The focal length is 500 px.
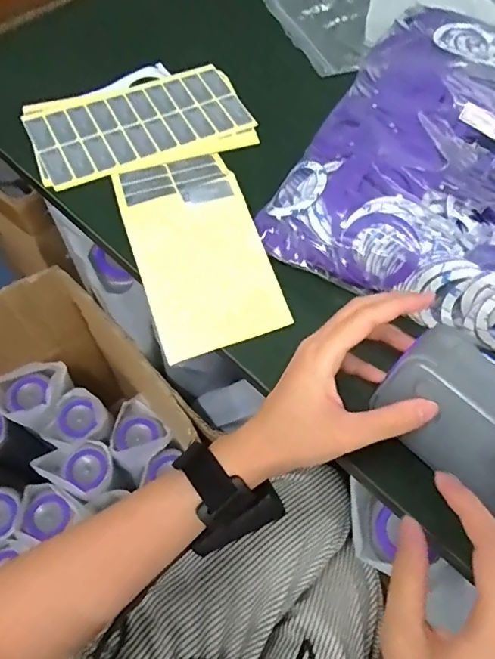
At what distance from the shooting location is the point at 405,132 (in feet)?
1.457

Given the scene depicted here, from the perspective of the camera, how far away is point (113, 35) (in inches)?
49.10

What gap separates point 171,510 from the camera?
1.082 ft

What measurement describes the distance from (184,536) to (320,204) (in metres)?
0.275

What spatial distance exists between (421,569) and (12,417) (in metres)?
0.673

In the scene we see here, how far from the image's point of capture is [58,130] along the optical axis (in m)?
0.508

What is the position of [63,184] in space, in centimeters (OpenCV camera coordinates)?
(-17.1, -13.5, 47.0)

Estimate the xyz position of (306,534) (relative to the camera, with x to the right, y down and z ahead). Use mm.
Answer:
(62, 219, 537)

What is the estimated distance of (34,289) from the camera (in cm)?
70.6

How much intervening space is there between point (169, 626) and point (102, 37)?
1259mm

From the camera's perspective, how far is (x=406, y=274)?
15.41 inches

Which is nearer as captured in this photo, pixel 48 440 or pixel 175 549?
pixel 175 549

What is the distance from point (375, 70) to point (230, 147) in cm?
15.8

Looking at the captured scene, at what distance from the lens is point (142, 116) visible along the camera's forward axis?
0.514m

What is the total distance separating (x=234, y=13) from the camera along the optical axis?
1.516 meters

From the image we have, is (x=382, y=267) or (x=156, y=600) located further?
(x=156, y=600)

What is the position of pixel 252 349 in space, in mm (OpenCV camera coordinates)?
(4, 16, 415)

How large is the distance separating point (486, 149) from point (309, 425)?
29.6 cm

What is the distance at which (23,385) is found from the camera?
31.68 inches

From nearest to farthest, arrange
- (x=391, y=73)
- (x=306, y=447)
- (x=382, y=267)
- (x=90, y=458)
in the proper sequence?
(x=306, y=447) < (x=382, y=267) < (x=391, y=73) < (x=90, y=458)

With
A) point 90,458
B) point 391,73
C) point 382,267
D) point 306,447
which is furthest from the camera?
point 90,458

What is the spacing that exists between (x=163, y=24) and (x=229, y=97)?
1.022 m

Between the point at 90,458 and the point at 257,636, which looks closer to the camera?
the point at 257,636
